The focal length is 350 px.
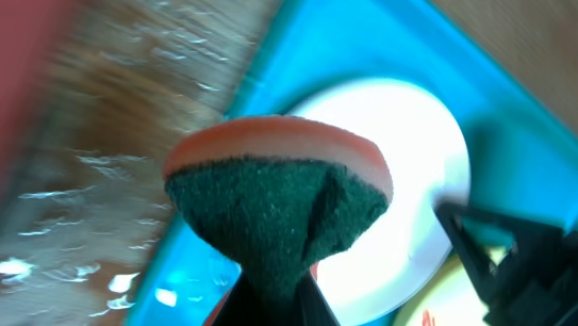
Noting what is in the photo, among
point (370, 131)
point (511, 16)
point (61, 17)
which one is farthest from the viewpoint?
point (511, 16)

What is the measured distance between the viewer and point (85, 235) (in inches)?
7.58

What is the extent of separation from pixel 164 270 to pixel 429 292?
9.23 inches

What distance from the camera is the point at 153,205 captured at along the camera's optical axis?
0.203 m

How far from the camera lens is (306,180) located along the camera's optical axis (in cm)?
8.3

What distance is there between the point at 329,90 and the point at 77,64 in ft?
0.470

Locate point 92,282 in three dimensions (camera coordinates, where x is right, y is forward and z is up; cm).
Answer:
(-11.8, 20.2, -7.2)

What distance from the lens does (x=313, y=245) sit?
84 mm

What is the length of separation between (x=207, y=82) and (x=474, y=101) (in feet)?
0.687

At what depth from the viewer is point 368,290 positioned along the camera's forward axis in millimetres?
291

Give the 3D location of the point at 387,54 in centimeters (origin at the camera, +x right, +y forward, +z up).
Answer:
(6.6, 23.2, 7.2)

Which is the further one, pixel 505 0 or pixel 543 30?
pixel 543 30

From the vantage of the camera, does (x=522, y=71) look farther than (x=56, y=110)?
Yes

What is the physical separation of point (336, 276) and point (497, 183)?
17.1cm

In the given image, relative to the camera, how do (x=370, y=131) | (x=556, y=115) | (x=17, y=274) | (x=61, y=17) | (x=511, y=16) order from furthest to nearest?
1. (x=556, y=115)
2. (x=511, y=16)
3. (x=370, y=131)
4. (x=17, y=274)
5. (x=61, y=17)

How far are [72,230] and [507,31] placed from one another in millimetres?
333

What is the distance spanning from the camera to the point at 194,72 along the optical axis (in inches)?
7.49

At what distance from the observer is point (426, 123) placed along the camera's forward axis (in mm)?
258

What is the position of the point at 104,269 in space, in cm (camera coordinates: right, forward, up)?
(-11.0, 20.2, -6.3)

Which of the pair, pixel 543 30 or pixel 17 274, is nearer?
pixel 17 274

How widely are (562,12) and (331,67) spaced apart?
21.9 cm

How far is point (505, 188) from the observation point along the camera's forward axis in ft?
1.054

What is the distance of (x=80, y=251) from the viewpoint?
19.4 cm
